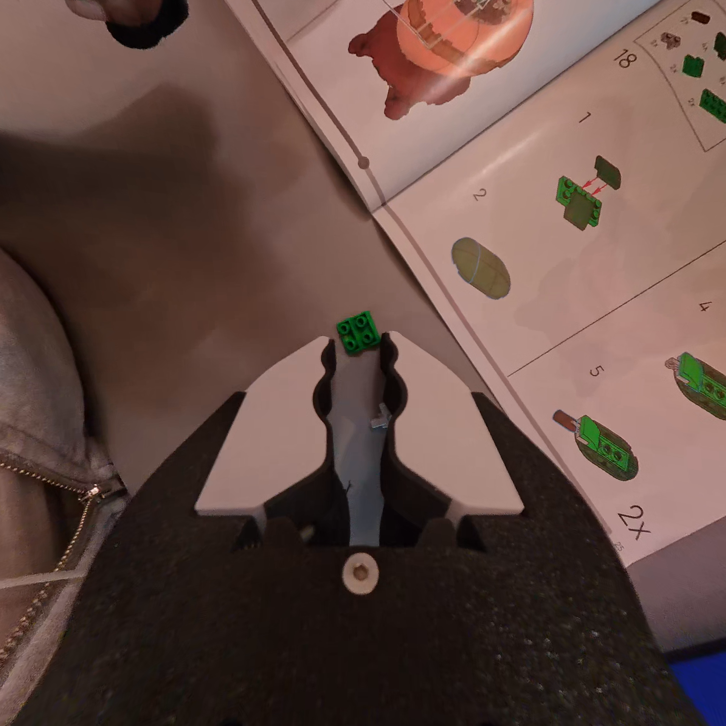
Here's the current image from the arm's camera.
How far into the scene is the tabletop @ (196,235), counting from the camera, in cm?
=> 15.7 centimetres
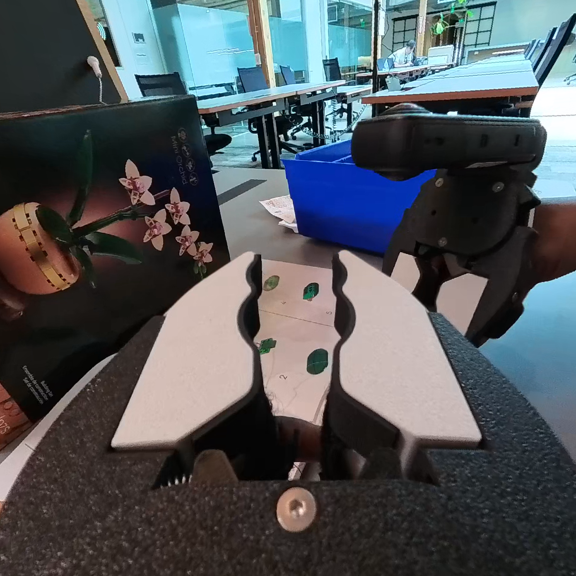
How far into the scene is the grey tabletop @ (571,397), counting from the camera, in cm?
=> 21.5 centimetres
